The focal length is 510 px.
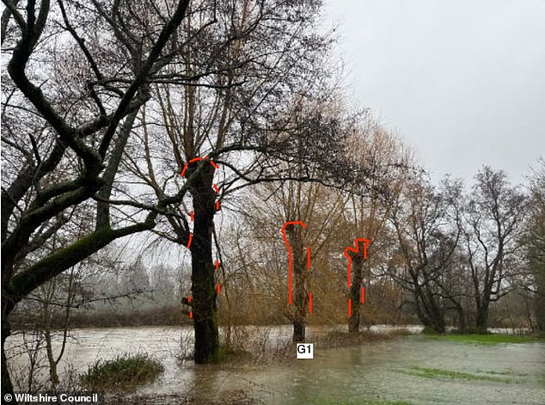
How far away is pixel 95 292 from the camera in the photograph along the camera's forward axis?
30.3 ft

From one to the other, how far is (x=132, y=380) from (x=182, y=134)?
591 centimetres

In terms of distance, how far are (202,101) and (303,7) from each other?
600 centimetres

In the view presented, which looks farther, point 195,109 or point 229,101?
point 195,109

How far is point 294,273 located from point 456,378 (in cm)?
613

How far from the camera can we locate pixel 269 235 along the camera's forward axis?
14.7 metres

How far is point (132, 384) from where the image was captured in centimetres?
896

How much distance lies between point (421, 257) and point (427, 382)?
1901cm

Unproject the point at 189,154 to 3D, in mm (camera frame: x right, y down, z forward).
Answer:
(-1937, -1124, 11898)

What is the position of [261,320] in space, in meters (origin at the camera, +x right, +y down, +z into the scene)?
(-0.27, 2.98, 12.90)

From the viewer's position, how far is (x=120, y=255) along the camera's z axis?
1159 cm

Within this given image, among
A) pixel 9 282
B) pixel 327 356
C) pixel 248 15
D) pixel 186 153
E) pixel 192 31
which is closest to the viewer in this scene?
pixel 9 282

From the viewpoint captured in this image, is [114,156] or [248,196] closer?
[114,156]

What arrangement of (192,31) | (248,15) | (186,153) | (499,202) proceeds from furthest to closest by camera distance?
(499,202) → (186,153) → (248,15) → (192,31)

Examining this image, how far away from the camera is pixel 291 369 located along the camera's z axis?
466 inches

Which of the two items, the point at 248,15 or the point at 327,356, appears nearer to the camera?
the point at 248,15

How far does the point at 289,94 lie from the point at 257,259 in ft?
22.0

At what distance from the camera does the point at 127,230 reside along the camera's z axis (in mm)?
6453

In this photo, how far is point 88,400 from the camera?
19.8ft

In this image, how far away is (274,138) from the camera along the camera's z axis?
26.3ft

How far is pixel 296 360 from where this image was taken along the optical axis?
13.5 meters

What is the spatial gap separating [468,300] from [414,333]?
6967 millimetres

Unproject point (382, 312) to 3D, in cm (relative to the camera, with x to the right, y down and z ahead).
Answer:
(519, 521, 2414)
